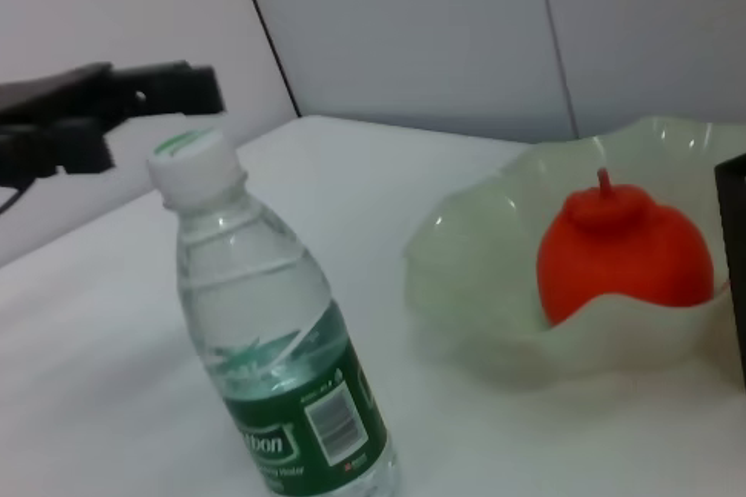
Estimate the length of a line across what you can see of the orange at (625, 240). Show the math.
True size ≈ 7.6 cm
Edge pixels: (539, 252), (699, 230)
Size in pixels = √((699 - 539)² + (252 - 230)²) = 162 px
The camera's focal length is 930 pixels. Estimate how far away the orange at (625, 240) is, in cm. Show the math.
Depth = focal length × true size / size in pixels = 930 × 7.6 / 162 = 43.6 cm
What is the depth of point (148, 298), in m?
0.695
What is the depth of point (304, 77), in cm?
99.3
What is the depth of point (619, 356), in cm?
42.9
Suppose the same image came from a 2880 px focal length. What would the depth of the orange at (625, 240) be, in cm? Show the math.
Depth = focal length × true size / size in pixels = 2880 × 7.6 / 162 = 135.1 cm
